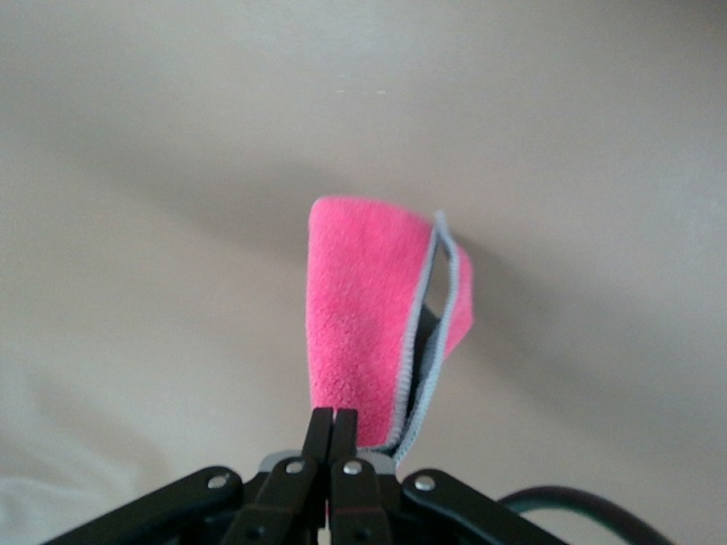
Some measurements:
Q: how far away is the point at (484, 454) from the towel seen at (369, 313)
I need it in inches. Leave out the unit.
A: 14.8
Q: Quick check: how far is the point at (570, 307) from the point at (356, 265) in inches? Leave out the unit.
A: 11.6
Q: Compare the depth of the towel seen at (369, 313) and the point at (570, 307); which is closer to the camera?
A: towel seen at (369, 313)
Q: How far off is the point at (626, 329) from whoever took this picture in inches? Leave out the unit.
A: 17.1
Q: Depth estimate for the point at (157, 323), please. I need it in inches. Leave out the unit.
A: 21.0
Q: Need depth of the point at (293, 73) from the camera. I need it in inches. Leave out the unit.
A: 16.5
